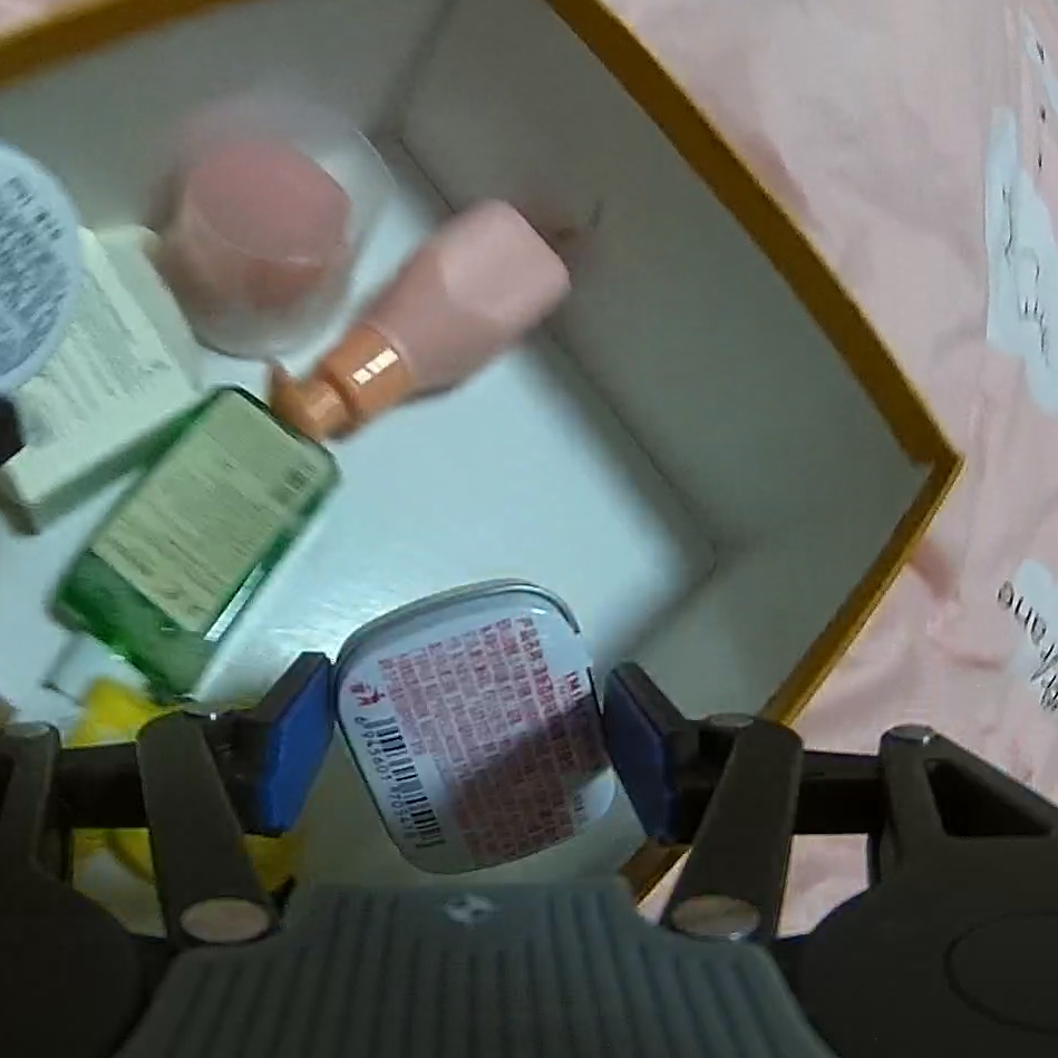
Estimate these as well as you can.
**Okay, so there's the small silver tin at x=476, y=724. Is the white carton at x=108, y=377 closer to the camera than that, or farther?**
farther

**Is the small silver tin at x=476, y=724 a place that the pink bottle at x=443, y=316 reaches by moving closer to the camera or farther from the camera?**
closer

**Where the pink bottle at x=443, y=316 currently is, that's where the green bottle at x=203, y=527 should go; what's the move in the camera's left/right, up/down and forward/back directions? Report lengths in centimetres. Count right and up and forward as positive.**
6.0, 6.1, 3.9

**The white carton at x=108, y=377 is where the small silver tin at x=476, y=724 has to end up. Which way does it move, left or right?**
left

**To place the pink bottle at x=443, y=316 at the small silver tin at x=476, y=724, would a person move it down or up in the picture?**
down

